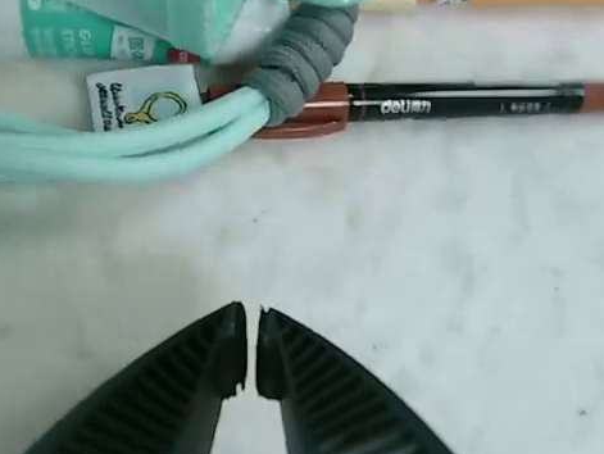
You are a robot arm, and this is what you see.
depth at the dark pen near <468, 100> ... 16.1 cm
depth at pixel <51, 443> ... 8.6 cm
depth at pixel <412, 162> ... 16.2 cm
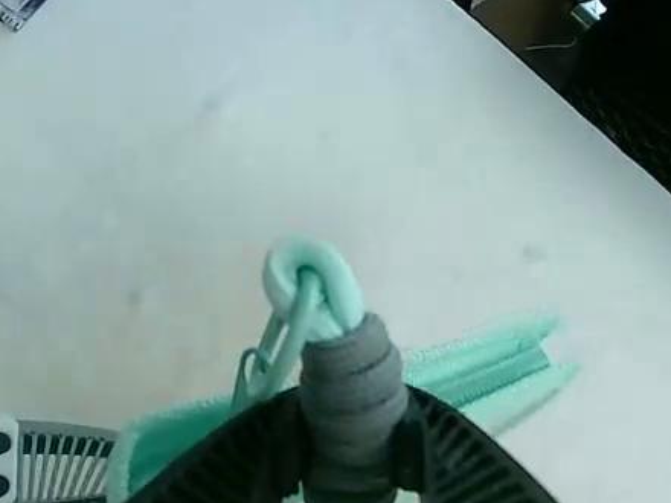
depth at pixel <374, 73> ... 45.8 cm
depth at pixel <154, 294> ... 36.8 cm
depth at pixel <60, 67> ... 42.6 cm
